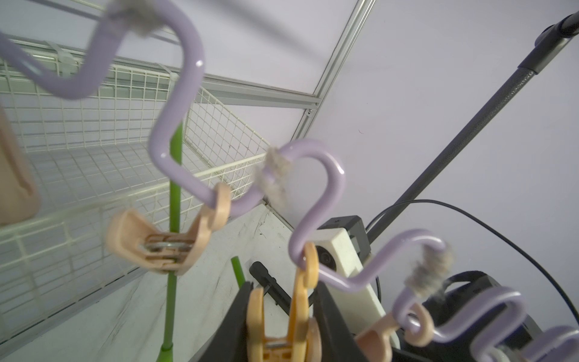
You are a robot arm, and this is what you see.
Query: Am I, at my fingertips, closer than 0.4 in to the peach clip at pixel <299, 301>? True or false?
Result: false
